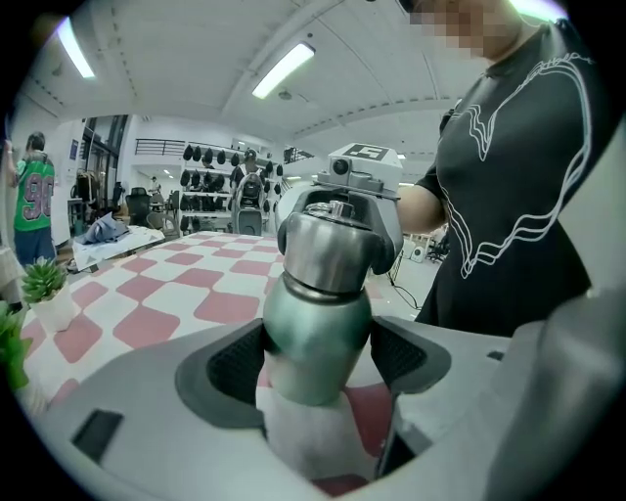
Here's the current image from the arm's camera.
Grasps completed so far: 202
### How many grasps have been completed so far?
So far, 202 grasps have been completed.

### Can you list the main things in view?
There is a metallic bottle, a checkered tabletop, potted green plants, gripper parts, racks of dark items and a few people.

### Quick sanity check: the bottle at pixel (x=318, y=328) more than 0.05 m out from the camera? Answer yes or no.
Yes.

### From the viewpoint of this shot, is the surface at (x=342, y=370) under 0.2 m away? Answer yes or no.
Yes.

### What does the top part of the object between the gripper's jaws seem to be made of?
It seems to be made of metal.

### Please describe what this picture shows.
A wide fisheye view shows a gripper around a bottle on a checkered table, with people and shelving in a bright room behind.

